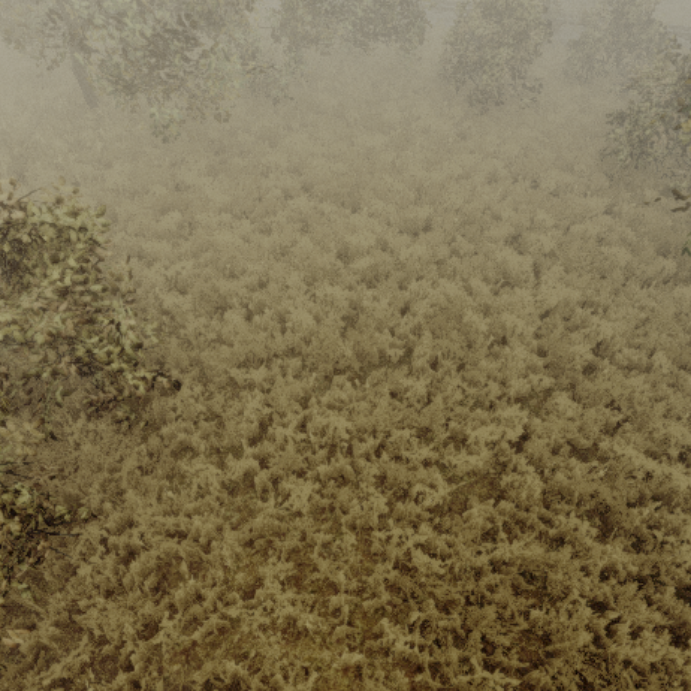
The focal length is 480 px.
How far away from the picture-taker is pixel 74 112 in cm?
1453

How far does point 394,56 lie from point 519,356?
17.6 m

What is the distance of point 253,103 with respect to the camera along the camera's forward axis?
51.0 ft

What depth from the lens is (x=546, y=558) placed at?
5.72 meters

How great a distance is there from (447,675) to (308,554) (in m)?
2.04

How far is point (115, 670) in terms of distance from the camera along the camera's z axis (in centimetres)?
492

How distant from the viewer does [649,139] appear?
13100 millimetres

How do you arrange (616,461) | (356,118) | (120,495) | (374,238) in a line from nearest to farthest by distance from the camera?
(120,495) < (616,461) < (374,238) < (356,118)

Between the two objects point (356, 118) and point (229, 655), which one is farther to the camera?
point (356, 118)

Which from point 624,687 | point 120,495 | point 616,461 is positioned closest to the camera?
point 624,687

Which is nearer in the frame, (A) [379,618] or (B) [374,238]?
(A) [379,618]

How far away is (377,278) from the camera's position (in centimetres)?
1037

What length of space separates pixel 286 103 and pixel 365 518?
1441cm

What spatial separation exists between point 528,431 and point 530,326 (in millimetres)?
2034

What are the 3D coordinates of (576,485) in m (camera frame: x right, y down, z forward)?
(3.26, 1.99, 6.61)

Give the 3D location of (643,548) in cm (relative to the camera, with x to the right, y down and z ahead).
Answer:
(380, 259, 590)

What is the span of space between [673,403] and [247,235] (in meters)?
8.68

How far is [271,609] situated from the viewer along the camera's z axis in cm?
548

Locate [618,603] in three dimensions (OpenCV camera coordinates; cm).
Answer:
(333, 316, 560)

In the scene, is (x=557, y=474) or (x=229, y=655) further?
(x=557, y=474)

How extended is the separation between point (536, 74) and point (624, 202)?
1008cm

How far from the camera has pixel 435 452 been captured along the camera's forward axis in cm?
719

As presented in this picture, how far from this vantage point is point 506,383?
825cm
